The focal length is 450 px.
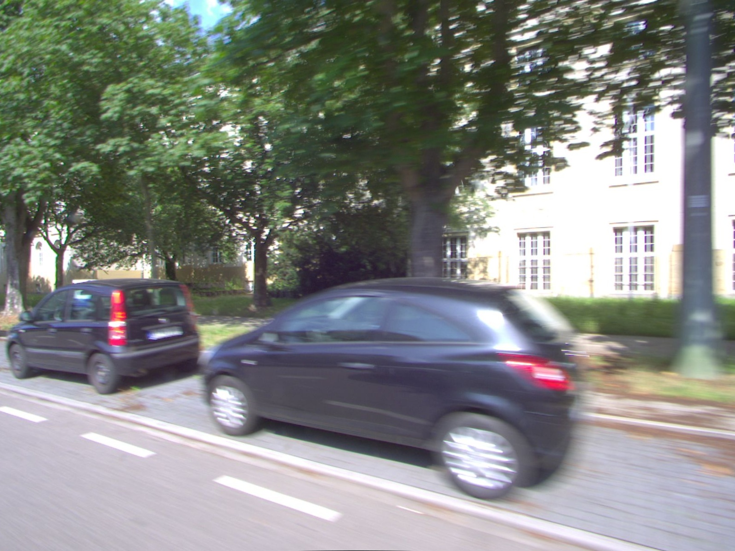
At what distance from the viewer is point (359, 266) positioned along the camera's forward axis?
75.7 feet

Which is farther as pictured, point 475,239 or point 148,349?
point 475,239

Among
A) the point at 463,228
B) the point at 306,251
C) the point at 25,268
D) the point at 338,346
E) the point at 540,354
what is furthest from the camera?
the point at 306,251

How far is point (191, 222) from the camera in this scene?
19.5 meters

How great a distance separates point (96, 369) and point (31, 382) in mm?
1592

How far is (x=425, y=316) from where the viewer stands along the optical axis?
3.60 meters

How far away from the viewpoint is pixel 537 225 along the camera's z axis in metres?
23.3

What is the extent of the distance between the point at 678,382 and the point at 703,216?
2.04 metres

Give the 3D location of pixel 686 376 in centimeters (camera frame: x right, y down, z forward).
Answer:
(413, 126, 593)

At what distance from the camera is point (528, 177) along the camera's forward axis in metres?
7.36

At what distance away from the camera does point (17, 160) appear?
900 cm

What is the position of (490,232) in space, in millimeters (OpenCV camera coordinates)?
(5542, -1873, 20555)

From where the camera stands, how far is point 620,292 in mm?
21683

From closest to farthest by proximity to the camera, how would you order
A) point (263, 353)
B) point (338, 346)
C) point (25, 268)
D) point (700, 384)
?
point (338, 346)
point (263, 353)
point (700, 384)
point (25, 268)

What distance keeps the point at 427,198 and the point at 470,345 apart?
16.4 feet

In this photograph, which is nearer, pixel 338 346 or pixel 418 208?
pixel 338 346

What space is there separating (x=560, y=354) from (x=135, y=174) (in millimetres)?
9107

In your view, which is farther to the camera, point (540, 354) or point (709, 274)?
point (709, 274)

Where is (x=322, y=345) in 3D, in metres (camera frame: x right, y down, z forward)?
(-0.38, 0.57, 3.79)

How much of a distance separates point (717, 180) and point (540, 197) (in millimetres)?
18139

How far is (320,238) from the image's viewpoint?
2226cm

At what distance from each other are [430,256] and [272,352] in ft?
14.5

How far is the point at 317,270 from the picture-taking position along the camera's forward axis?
23.4 metres
